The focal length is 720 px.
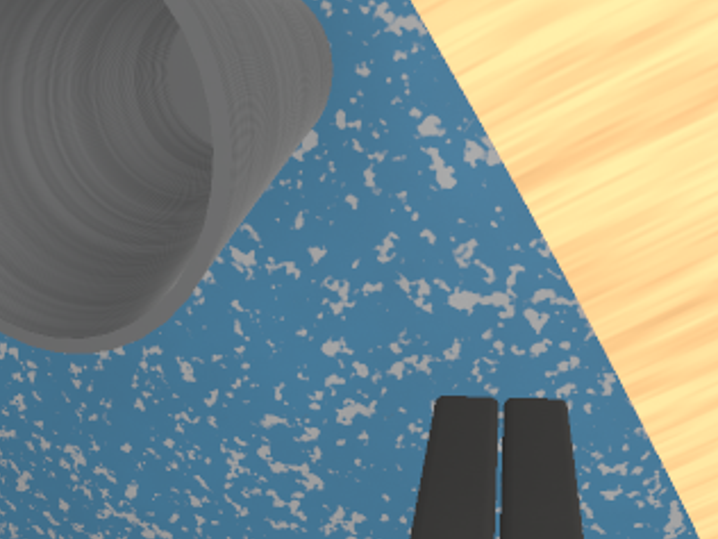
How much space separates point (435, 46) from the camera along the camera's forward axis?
186 millimetres

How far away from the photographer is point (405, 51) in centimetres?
18.8

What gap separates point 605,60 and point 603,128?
0.061 feet

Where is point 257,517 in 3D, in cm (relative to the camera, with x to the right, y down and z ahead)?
(-4.1, 9.3, 26.0)

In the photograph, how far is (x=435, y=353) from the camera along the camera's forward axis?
0.717ft

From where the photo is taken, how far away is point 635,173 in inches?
7.26

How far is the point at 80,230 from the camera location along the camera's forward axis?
0.152 metres

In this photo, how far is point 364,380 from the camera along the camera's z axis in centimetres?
22.8

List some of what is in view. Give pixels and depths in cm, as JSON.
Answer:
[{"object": "cup", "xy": [92, 123], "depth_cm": 17.0}]

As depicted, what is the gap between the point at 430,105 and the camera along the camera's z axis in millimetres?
192

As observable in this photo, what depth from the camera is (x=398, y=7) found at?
0.603 ft

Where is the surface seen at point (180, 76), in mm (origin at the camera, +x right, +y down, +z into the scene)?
(-53, -56, 199)
